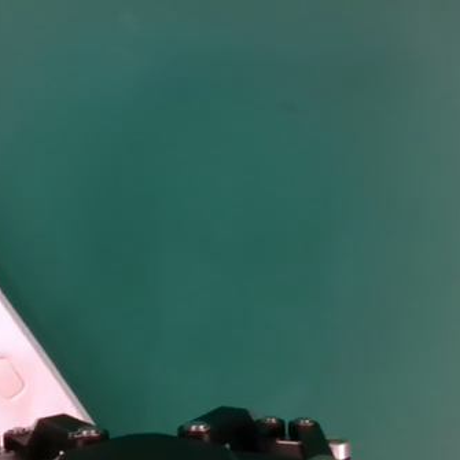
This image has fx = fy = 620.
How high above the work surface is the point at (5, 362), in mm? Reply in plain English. Relative to the work surface, the height of the point at (5, 362) is 24 mm.
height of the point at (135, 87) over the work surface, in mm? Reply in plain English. Relative to the work surface, the height of the point at (135, 87) is 0 mm.
